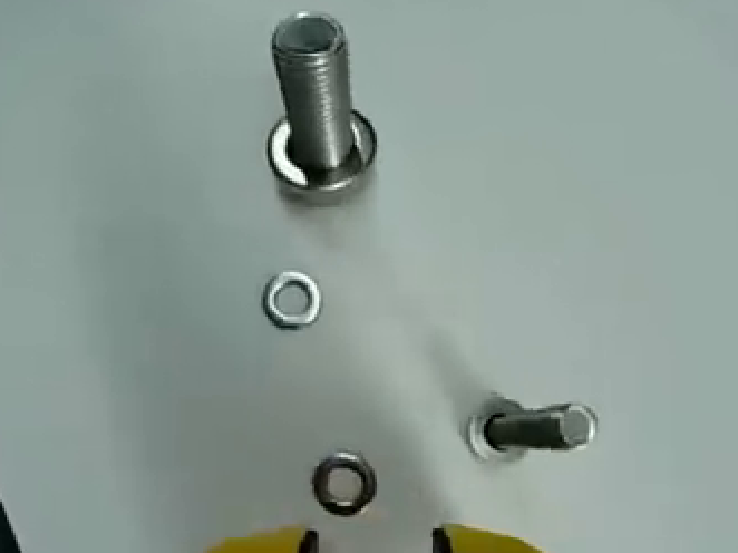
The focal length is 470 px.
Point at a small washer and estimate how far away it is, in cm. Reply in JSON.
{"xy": [290, 279], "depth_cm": 15.4}
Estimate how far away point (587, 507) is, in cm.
13.4
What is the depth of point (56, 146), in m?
0.174
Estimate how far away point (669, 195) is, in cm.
16.1
